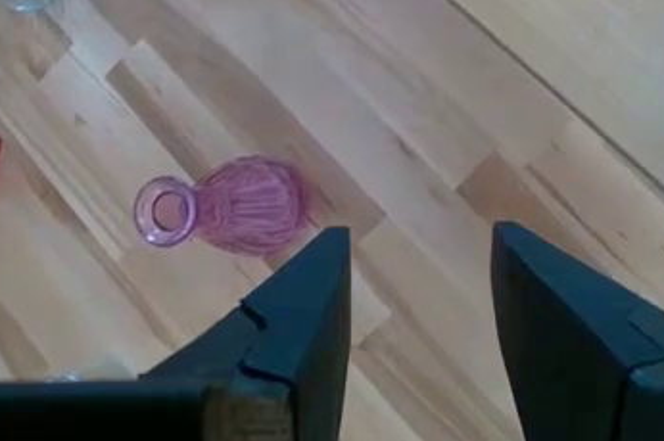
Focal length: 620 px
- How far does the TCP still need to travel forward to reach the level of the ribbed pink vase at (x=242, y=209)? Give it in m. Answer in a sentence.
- Along the tool axis, the ribbed pink vase at (x=242, y=209) sits beyond the tool tip by 0.229 m.
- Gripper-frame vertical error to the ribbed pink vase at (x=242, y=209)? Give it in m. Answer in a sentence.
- The up/down move of the end effector in its own frame that lines it up with the ribbed pink vase at (x=242, y=209) is 0.108 m down.
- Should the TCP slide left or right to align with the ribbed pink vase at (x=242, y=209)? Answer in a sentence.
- In this image, the ribbed pink vase at (x=242, y=209) sits on the gripper's left.
